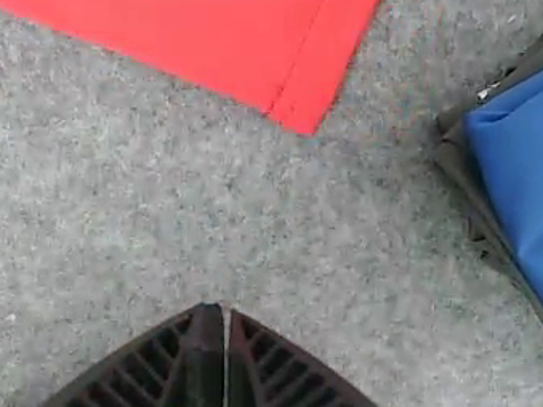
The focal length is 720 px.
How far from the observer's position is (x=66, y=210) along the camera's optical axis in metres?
0.248

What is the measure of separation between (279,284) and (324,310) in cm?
2.0

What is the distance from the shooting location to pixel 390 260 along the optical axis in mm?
274

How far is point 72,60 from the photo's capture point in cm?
24.4

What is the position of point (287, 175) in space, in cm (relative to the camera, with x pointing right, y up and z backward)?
(0.6, 1.0, -26.3)

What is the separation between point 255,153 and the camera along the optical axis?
26.0 centimetres

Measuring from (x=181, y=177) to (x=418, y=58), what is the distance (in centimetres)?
9.8

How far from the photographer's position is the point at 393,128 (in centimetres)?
26.9

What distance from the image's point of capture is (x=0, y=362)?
0.248 metres

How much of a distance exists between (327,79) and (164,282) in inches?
3.67

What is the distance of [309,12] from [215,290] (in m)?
0.105

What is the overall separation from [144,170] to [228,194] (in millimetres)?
31

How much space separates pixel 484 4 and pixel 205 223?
0.132m

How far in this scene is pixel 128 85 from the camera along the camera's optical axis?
248 mm

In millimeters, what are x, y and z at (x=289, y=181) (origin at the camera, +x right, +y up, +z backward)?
(6, 8, -263)

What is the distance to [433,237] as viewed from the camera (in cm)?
27.7

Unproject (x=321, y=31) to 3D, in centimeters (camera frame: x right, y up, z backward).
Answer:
(1.8, 6.1, -25.7)

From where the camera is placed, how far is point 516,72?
261 mm
